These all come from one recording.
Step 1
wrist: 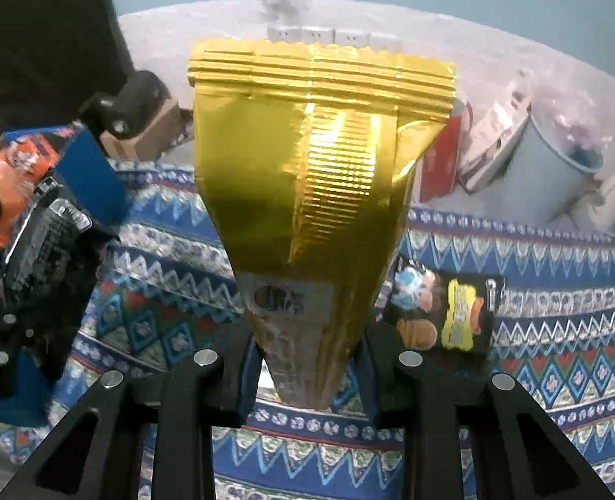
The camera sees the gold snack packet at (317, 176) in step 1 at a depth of 0.047m.
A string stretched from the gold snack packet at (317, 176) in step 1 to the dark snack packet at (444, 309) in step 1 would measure 0.235m.
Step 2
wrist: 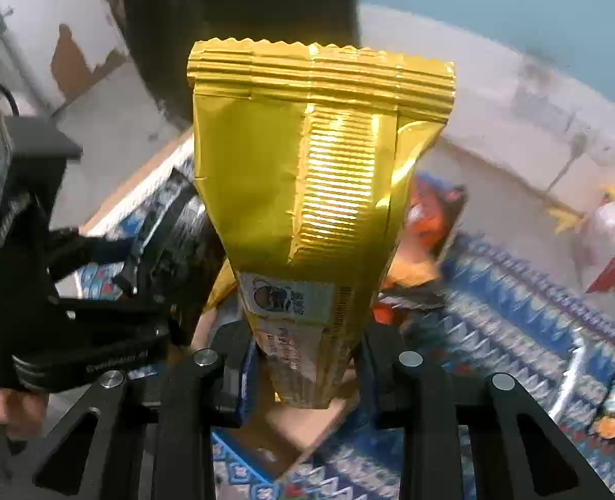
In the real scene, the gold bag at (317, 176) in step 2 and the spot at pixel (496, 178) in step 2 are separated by 1.010m, point to point.
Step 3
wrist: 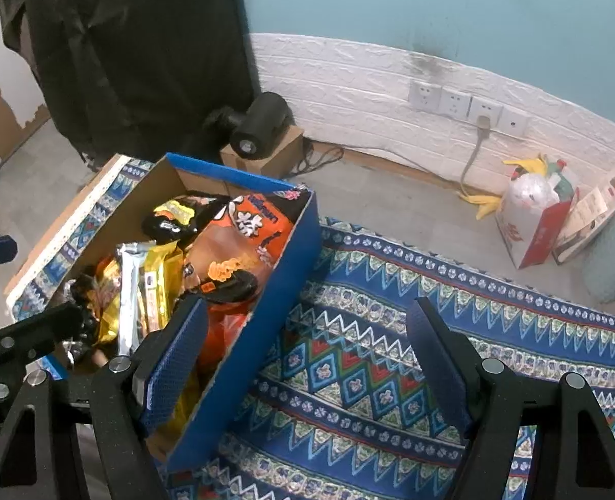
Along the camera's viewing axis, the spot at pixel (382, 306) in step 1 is 0.270m out.
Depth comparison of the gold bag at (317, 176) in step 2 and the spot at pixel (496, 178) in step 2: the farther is the spot at pixel (496, 178) in step 2.
